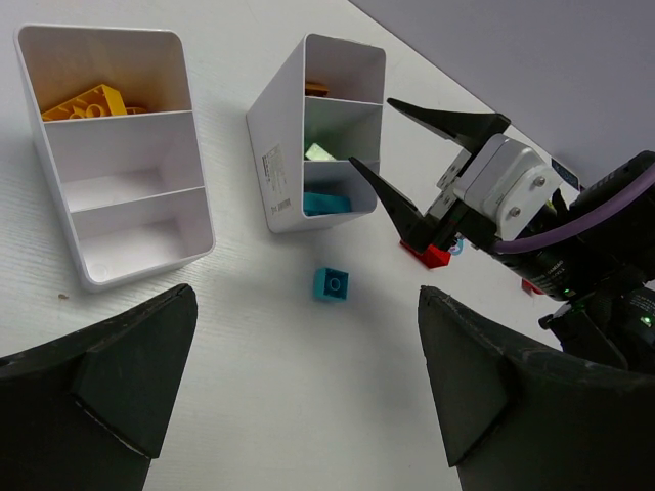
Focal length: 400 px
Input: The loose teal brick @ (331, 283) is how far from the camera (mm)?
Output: 450 mm
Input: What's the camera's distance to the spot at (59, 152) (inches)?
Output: 10.9 in
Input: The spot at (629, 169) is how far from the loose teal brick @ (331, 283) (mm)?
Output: 285 mm
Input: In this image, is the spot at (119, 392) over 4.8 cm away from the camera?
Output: yep
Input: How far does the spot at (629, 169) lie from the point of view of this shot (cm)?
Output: 25.0 cm
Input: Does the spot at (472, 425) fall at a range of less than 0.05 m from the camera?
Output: nope
